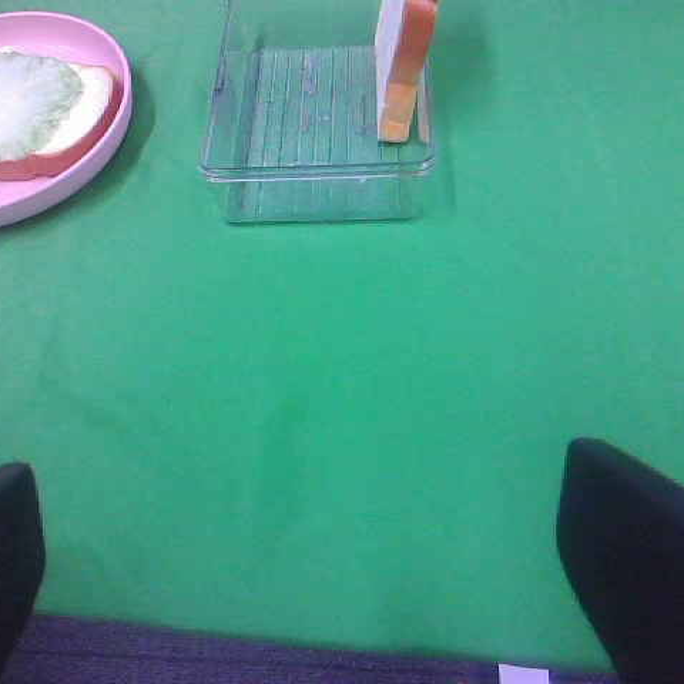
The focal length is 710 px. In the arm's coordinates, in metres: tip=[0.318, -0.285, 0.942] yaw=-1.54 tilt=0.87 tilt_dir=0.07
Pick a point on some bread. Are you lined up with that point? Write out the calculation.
Bread: at (405, 29)
Spot straight below the gripper: (298, 628)
Gap right in the image ≈ 0.064 m
Gap up in the image ≈ 0.295 m
Image right, in the arm's axes = (cos(yaw), sin(yaw)) = (cos(-1.54), sin(-1.54)) = (0.031, -1.000)
Image up, in the arm's axes = (-sin(yaw), cos(yaw)) = (1.000, 0.031)
Move = gap right · image right + gap up · image up = 0.064 · (0.031, -1.000) + 0.295 · (1.000, 0.031) = (0.297, -0.055) m
Goal = tip + move = (0.318, -0.285) + (0.297, -0.055) = (0.615, -0.340) m
Length of the move = √(0.297² + (-0.055)²) = 0.302 m
Lined up (within 0.02 m)? 0.302 ≥ 0.02, so no
